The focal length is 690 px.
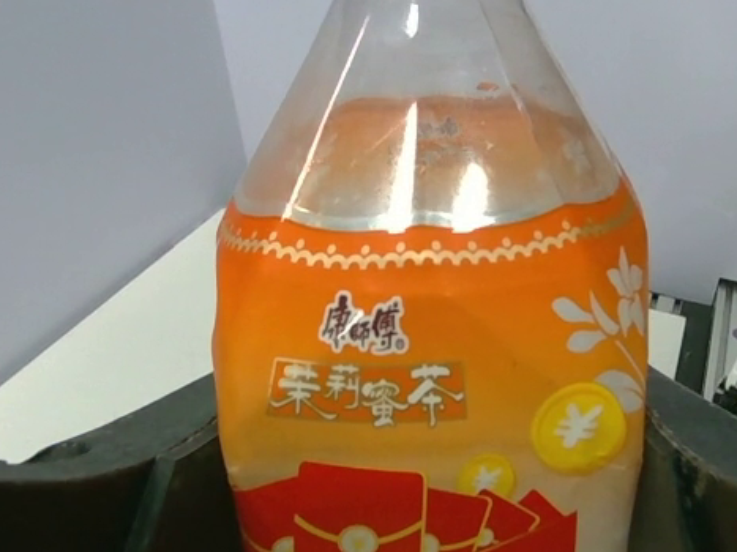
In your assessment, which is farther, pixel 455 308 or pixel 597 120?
pixel 597 120

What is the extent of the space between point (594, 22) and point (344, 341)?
765mm

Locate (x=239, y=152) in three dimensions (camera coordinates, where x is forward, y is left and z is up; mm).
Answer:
(1114, 199, 196)

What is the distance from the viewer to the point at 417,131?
86 mm

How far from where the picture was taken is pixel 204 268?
970 mm

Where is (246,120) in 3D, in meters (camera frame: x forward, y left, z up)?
(1.090, 0.184, 0.241)

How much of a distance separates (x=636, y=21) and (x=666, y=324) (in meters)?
0.37

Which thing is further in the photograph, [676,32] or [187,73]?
[187,73]

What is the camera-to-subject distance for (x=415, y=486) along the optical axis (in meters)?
0.08

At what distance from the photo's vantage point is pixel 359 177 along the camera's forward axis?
0.282 ft

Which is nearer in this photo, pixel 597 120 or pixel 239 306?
pixel 239 306

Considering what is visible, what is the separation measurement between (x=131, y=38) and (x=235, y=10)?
0.17 meters

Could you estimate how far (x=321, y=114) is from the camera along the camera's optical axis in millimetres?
91

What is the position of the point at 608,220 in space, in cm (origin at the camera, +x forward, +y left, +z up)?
(8.6, -3.1, 0.7)

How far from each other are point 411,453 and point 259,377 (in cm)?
2.0

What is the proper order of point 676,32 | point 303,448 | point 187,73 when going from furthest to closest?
point 187,73
point 676,32
point 303,448

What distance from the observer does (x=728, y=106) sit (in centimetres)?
71.4

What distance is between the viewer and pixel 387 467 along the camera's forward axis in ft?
0.23

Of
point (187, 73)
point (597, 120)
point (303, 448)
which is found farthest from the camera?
point (187, 73)

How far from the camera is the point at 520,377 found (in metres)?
0.08

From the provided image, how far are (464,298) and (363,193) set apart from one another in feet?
0.06

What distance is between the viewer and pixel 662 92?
2.435 ft

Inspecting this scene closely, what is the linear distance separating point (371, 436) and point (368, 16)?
54mm
